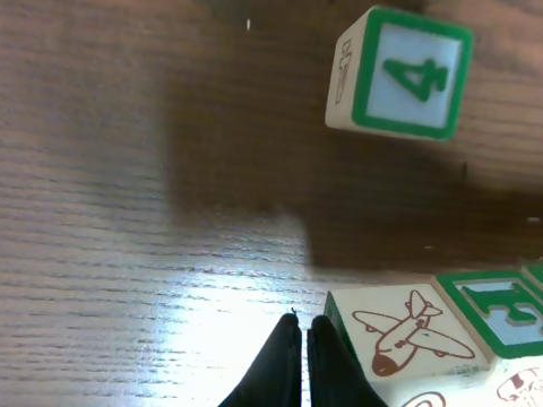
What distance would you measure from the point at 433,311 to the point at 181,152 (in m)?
0.09

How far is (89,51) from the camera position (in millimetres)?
112

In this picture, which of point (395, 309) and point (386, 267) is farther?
point (386, 267)

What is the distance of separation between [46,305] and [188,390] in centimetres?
5.6

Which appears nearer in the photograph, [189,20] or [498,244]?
[189,20]

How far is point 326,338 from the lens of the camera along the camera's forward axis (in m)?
0.08

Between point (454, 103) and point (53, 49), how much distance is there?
0.372ft

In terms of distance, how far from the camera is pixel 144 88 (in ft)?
0.38

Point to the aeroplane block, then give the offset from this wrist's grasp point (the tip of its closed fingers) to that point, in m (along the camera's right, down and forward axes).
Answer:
(402, 332), offset (0.022, -0.004, -0.014)

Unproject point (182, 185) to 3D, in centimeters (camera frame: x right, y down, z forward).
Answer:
(-2.8, -0.6, 12.1)

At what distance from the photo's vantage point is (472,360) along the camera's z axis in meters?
0.07

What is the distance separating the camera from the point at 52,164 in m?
0.12

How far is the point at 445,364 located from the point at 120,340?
0.10 metres

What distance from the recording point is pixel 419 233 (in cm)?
13.1

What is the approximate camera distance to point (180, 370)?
0.438ft

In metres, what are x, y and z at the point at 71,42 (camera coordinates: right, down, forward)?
(-0.057, -0.046, 0.111)

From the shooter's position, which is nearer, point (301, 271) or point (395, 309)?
point (395, 309)

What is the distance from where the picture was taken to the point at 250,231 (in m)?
0.13
